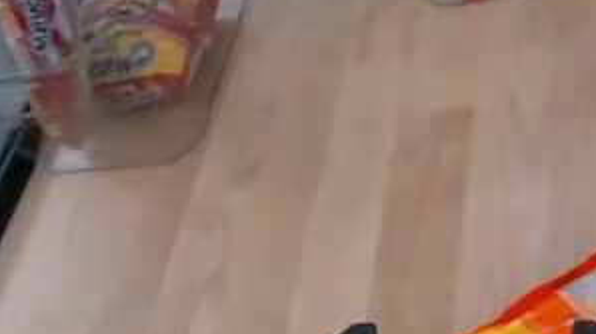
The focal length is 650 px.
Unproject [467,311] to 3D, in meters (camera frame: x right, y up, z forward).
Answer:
(0.083, -0.071, 0.309)

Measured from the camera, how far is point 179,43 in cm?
48.2

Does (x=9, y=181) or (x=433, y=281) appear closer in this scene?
(x=433, y=281)

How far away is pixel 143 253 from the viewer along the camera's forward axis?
43.7 centimetres

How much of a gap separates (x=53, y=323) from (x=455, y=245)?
0.866ft

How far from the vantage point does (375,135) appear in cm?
40.4

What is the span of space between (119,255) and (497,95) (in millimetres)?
262

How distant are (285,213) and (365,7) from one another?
17.3 centimetres

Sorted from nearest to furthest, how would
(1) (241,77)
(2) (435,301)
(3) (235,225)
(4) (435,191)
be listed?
(2) (435,301)
(4) (435,191)
(3) (235,225)
(1) (241,77)

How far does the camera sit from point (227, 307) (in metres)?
0.380

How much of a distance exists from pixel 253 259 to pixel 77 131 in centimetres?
17.3

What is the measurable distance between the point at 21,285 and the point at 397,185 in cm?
26.9

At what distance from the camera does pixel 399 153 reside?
0.388 m

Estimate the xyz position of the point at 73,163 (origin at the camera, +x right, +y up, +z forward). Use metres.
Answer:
(-0.162, 0.001, 0.518)

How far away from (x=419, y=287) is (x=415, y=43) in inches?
7.10

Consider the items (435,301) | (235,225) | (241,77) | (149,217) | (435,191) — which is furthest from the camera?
(241,77)

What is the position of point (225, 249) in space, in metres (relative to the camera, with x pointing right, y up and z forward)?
(-0.043, -0.051, 0.407)

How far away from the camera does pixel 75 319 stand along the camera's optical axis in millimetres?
429

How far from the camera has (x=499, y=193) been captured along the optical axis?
0.340m

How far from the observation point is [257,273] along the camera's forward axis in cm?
38.4

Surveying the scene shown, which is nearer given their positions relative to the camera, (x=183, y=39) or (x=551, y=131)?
(x=551, y=131)

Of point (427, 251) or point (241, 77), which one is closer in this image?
point (427, 251)

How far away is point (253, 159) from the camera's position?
441mm
